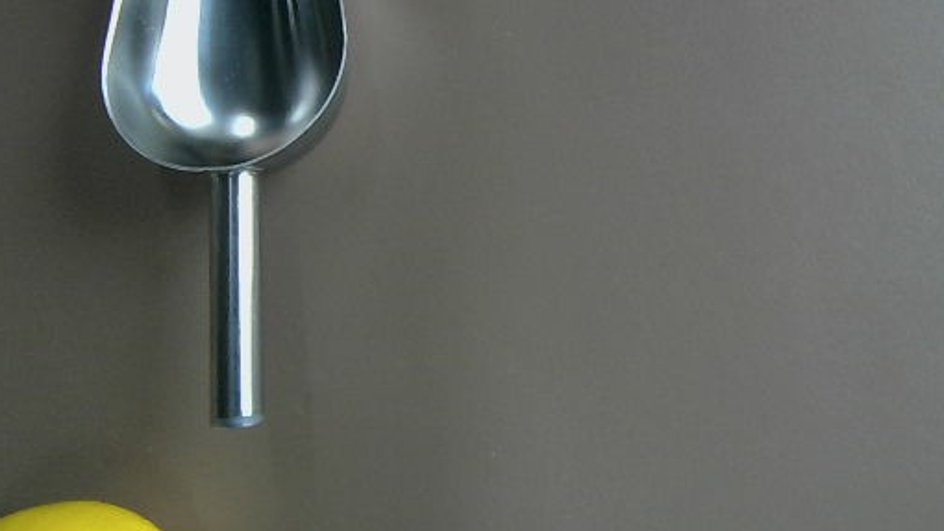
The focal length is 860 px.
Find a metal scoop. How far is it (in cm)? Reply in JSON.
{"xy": [224, 47], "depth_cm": 35.8}
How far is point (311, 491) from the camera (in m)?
0.363
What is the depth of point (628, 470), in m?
0.359
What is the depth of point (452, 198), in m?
0.369
